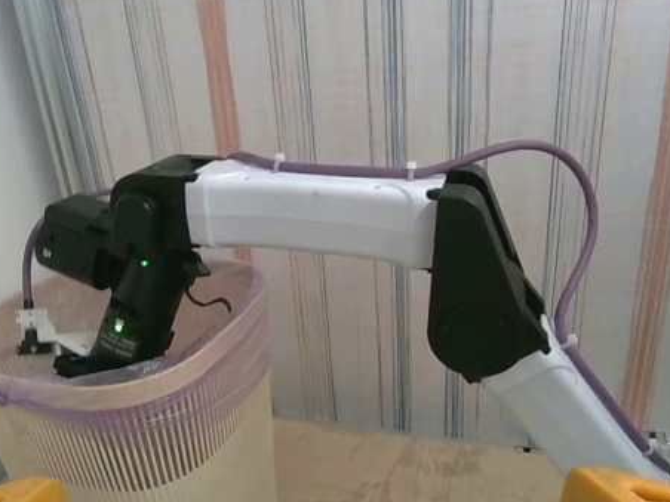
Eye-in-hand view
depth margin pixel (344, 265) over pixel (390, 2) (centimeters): 13
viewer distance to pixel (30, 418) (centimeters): 42
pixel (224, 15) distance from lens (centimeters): 72
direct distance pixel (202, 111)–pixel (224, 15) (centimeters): 12
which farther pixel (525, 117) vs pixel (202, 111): pixel (202, 111)
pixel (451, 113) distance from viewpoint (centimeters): 69
